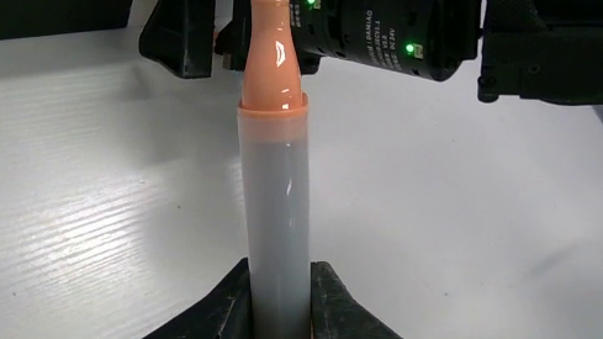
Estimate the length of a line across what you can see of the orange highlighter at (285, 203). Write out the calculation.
True size ≈ 1.3 cm
Opposite edges: (246, 204), (309, 203)
Apparent size = √((309 − 246)² + (204 − 203)²) = 63 px
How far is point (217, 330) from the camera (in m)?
0.09
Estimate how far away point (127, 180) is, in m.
0.30
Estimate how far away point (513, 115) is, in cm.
53.0
